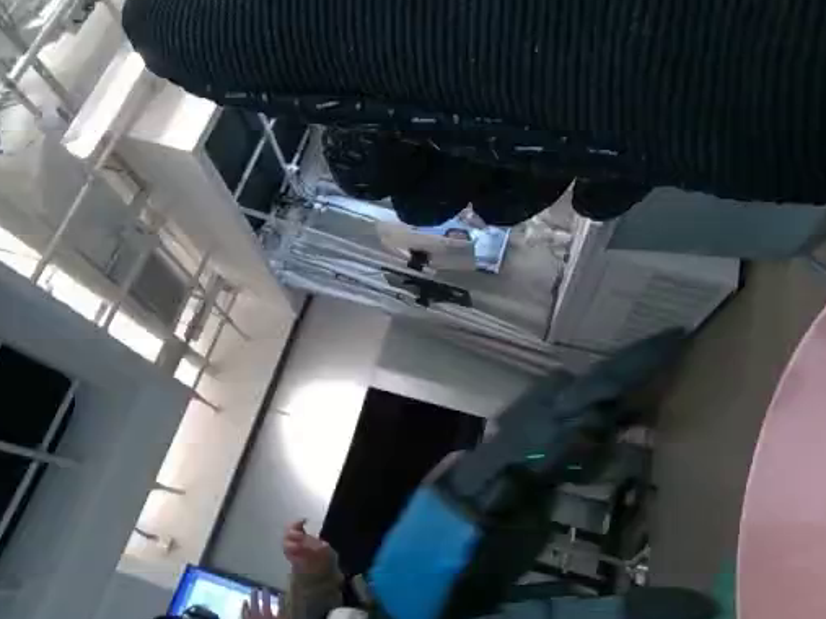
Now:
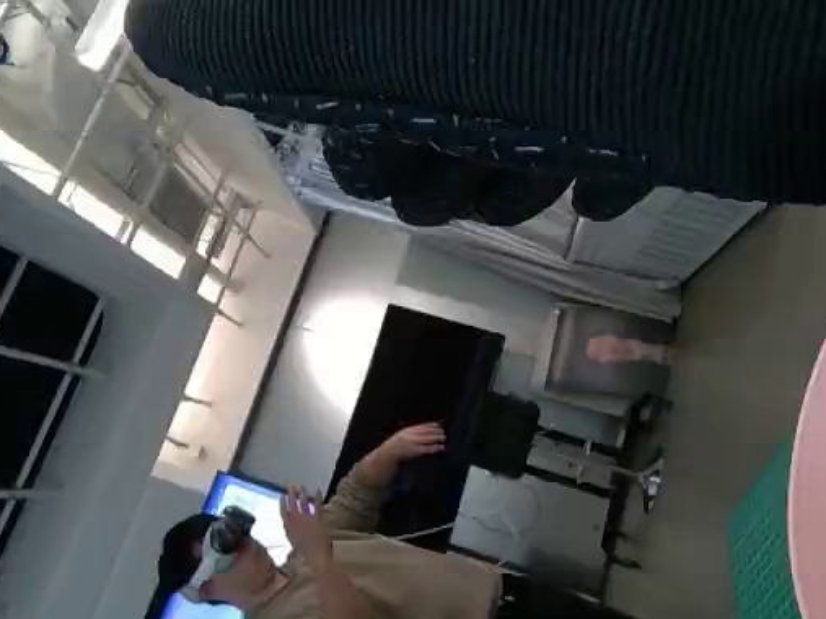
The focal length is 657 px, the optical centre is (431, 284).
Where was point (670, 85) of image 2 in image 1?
on the gripper
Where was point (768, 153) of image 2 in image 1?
on the gripper
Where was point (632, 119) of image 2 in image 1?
on the gripper
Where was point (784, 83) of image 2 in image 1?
on the gripper
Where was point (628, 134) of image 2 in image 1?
on the gripper
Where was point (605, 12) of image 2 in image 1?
on the gripper
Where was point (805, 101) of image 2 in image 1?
on the gripper
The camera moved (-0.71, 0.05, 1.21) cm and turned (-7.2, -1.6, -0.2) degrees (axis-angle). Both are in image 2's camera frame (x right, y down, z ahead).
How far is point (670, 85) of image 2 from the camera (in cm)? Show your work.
Same point in image 1: it moves with the camera, so can't triangulate
Depth by eye ≈ 6.8 cm
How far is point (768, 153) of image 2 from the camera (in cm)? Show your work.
Same point in image 1: it moves with the camera, so can't triangulate
Depth by eye ≈ 6.7 cm
